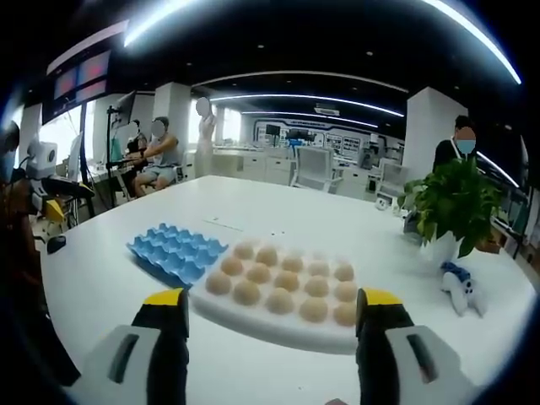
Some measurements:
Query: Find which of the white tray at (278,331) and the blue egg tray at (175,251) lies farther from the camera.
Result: It's the blue egg tray.
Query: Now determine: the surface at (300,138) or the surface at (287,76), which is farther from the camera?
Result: My answer is the surface at (300,138).
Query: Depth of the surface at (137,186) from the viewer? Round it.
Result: 1.8 meters.
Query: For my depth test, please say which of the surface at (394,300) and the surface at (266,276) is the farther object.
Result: It's the surface at (266,276).
